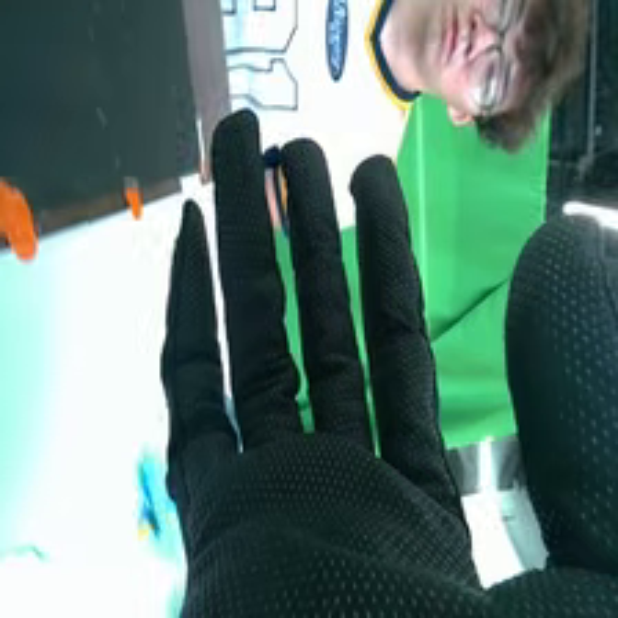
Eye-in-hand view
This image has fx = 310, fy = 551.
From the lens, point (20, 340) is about 136 millimetres away.
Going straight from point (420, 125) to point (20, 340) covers 1468 millimetres.
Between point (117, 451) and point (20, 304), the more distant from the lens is point (117, 451).
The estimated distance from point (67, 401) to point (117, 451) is 38 millimetres.
